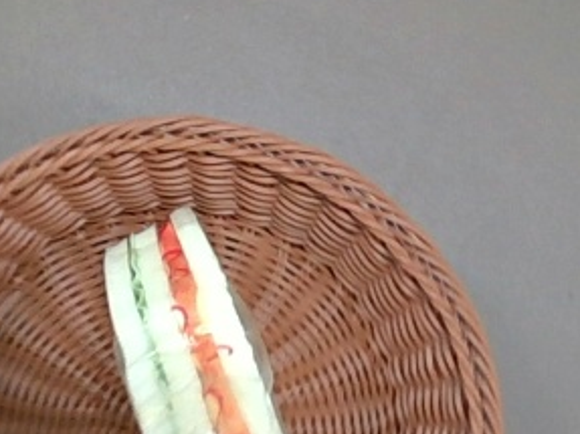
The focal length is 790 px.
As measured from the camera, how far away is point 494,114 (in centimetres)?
41.6

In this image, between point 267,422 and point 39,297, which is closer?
point 267,422

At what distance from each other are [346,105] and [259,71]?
47 millimetres

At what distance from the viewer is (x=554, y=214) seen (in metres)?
0.416

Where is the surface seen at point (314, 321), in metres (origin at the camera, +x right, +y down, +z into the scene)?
(0.011, 0.051, 0.379)

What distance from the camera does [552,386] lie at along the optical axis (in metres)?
0.410

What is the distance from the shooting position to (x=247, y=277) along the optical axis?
0.378 m

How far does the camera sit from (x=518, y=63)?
419 millimetres

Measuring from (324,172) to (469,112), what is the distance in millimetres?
109

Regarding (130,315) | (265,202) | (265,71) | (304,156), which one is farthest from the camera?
(265,71)

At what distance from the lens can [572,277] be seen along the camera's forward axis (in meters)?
0.415

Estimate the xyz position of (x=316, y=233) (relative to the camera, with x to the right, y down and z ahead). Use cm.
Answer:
(1.2, 0.8, 37.0)

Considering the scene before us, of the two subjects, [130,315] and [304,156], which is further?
[304,156]

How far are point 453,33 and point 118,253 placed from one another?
0.672ft

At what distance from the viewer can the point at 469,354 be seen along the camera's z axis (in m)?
0.343

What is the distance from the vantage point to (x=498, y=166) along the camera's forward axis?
0.414m

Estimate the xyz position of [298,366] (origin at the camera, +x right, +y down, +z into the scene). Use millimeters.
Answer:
(4, 72, 372)

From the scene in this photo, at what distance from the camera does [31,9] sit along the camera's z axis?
0.388m

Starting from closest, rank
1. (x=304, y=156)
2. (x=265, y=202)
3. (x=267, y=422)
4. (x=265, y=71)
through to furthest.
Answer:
(x=267, y=422)
(x=304, y=156)
(x=265, y=202)
(x=265, y=71)

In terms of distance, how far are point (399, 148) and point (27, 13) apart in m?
0.197

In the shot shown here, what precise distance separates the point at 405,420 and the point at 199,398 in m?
0.140

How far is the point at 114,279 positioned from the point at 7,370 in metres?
0.079

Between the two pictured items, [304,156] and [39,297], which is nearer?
[304,156]
